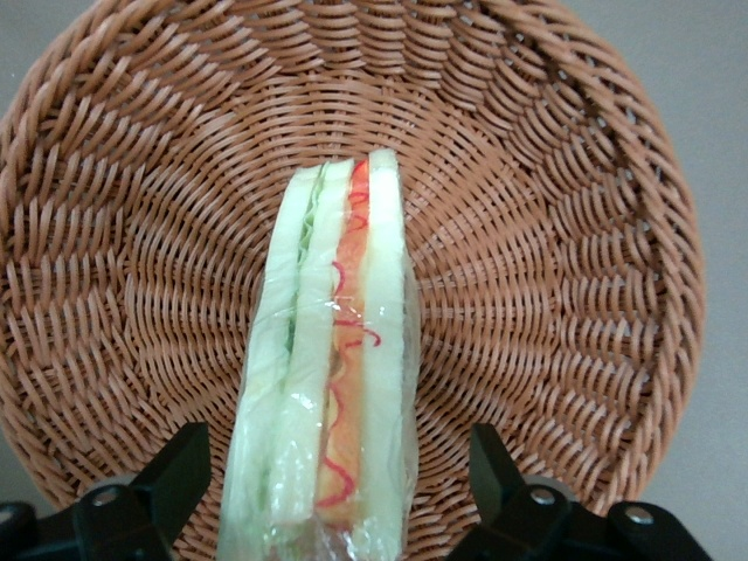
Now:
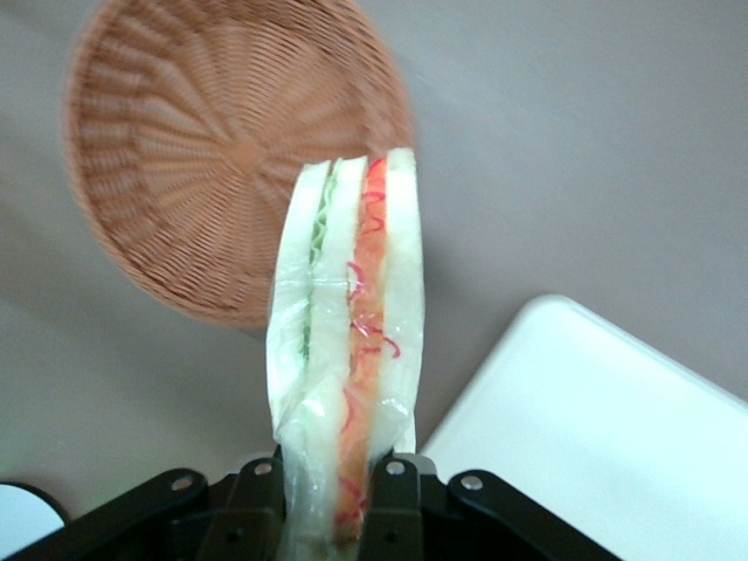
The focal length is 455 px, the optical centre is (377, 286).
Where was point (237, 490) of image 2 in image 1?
on the gripper
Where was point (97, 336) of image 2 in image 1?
out of view
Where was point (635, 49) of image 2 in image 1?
out of view
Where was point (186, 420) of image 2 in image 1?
out of view
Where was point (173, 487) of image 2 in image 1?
on the gripper
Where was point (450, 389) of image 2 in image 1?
out of view
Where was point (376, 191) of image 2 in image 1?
moved
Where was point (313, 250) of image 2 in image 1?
moved
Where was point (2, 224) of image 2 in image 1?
out of view
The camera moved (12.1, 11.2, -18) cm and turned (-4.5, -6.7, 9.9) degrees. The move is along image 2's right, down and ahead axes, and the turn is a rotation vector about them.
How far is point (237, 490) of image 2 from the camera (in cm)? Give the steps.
Same point in image 1: it moves with the camera, so can't triangulate
Depth by eye ≈ 10.8 cm
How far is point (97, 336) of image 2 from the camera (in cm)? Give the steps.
Same point in image 1: out of view, so can't triangulate
Depth by eye ≈ 48.3 cm
